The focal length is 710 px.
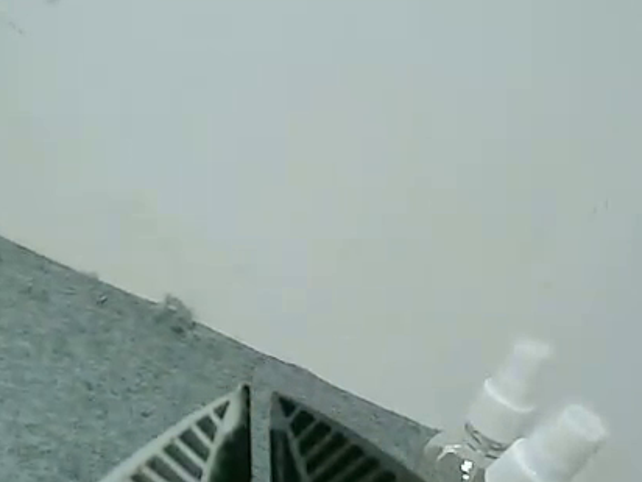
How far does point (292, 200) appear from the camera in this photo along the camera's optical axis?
481 mm

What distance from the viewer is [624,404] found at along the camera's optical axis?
473 millimetres

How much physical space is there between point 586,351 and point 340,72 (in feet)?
0.798

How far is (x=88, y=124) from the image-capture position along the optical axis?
0.491 m

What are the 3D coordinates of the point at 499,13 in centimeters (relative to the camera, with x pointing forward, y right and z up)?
(41.6, 10.2, 13.0)

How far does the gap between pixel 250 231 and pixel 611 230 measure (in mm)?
235

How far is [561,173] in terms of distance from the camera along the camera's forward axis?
1.433 feet

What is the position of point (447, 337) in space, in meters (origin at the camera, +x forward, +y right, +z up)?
(0.486, 0.088, -0.067)

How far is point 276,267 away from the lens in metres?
0.495

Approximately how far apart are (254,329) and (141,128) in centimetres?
16.0

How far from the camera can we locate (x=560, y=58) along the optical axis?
41.7cm

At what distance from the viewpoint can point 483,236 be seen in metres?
0.460

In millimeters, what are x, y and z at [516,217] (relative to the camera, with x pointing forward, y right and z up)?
(451, 124, 15)

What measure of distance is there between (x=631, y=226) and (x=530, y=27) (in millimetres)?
135

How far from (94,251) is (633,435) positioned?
398 millimetres

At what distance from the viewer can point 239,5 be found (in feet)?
1.472

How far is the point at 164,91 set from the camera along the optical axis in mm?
477

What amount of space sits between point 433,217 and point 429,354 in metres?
0.099
